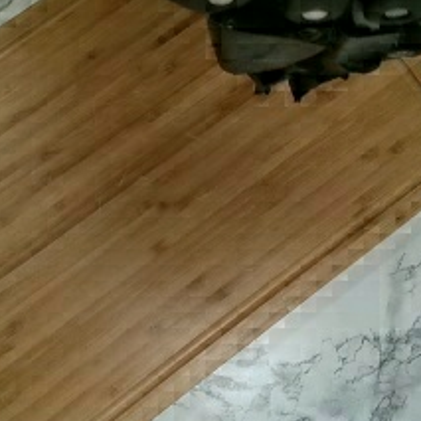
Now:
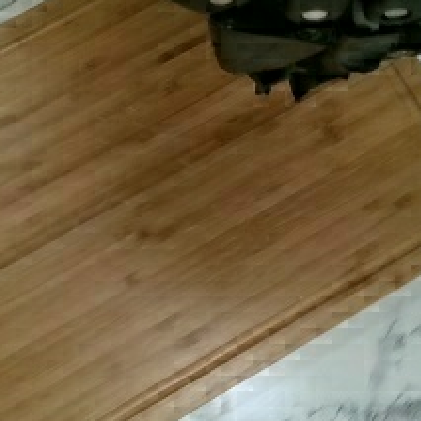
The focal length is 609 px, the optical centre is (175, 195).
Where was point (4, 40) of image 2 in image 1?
[7, 40]
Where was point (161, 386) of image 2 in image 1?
[200, 339]
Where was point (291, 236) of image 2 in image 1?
[300, 190]
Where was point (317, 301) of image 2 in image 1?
[330, 246]
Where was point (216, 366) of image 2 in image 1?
[245, 317]
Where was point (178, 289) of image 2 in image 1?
[203, 251]
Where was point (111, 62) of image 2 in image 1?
[112, 49]
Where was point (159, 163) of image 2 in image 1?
[169, 138]
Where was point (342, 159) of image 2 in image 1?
[338, 114]
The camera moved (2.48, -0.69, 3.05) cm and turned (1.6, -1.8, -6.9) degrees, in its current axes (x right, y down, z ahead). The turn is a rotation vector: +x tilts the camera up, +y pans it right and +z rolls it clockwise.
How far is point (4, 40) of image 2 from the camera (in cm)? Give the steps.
Same point in image 1: (7, 40)
Lens distortion: small
With the camera's turn undone = (7, 40) rotated by (-1.6, 1.8, 6.9) degrees = (47, 41)
Parallax in x = 47 - 4 = 43 px
Pixels from centre = 47 - 175 = -128 px
Depth = (focal length * move right - pixels from centre * move ahead) / parallax = (609 * 2.48 - (-128) * 3.05) / 43 = (1510.32 - (-390.4)) / 43 = 1900.72 / 43 = 44.2 cm
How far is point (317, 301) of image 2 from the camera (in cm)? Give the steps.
Same point in image 1: (330, 246)
Lens distortion: small
With the camera's turn undone = (330, 246) rotated by (-1.6, 1.8, 6.9) degrees = (343, 283)
Parallax in x = 343 - 317 = 26 px
Pixels from centre = 343 - 175 = 168 px
Depth = (focal length * move right - pixels from centre * move ahead) / parallax = (609 * 2.48 - 168 * 3.05) / 26 = (1510.32 - 512.4) / 26 = 997.92 / 26 = 38.4 cm
